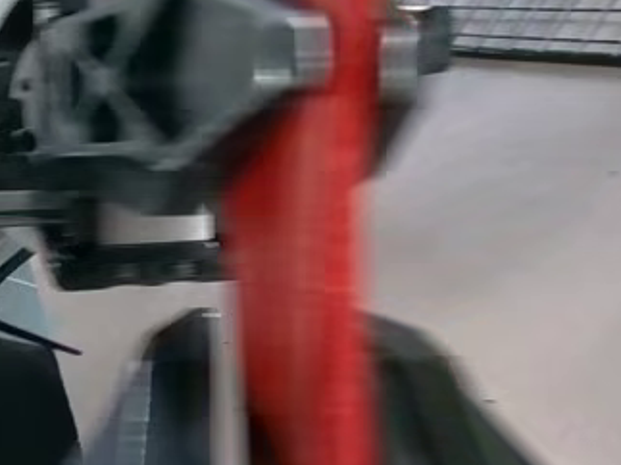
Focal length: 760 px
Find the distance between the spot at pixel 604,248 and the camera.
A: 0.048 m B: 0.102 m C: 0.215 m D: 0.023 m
C
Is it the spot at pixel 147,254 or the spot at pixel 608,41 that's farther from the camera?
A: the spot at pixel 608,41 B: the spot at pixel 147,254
A
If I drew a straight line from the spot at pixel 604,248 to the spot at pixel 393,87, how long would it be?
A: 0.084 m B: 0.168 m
B
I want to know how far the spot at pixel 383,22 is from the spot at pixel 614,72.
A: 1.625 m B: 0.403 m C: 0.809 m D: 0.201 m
D
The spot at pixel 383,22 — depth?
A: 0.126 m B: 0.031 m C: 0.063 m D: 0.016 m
C
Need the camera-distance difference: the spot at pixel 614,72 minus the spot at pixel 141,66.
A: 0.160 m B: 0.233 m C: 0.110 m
A
